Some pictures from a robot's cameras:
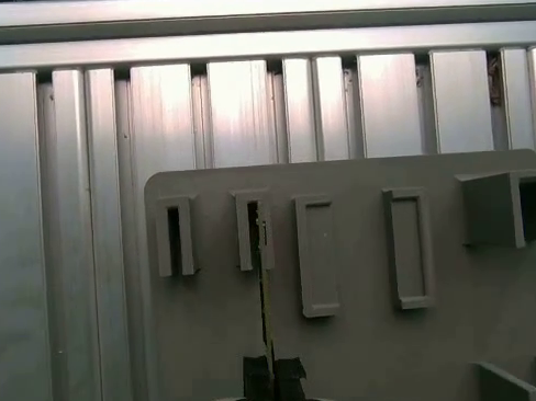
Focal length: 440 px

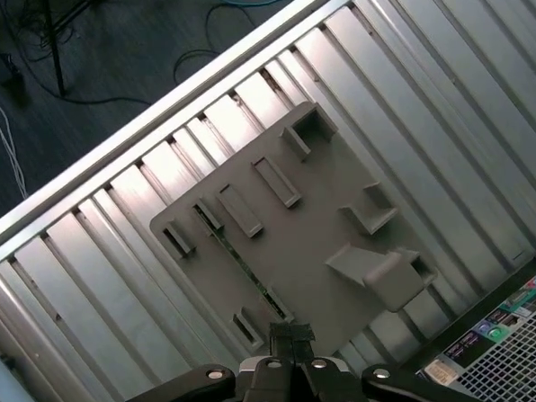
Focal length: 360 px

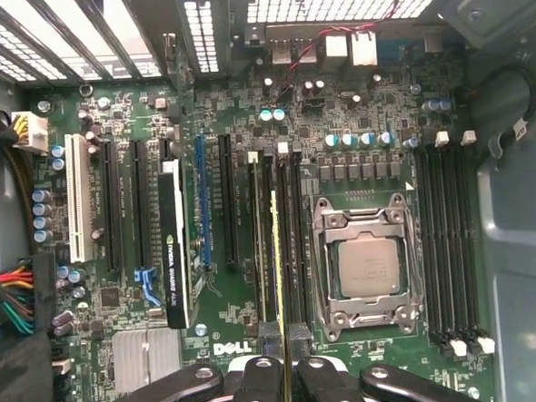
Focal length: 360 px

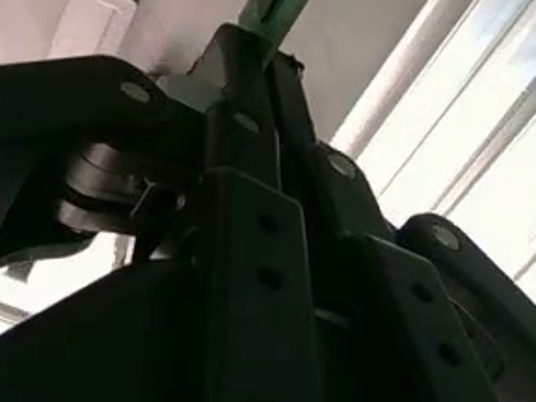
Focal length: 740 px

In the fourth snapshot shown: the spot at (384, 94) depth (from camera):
231 millimetres
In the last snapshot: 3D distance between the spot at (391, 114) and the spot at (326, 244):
131 millimetres
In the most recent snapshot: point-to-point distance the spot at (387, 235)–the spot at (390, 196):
140 millimetres
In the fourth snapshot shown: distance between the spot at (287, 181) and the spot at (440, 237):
27 millimetres
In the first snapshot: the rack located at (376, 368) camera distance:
218 millimetres
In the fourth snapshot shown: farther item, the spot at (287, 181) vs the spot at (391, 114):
The spot at (391, 114)
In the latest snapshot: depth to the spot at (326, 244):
113 millimetres
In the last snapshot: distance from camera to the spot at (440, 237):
127 millimetres
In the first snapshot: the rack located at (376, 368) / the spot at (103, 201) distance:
162 millimetres
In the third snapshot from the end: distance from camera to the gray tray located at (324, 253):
357 millimetres
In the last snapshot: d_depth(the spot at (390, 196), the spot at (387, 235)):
138 millimetres
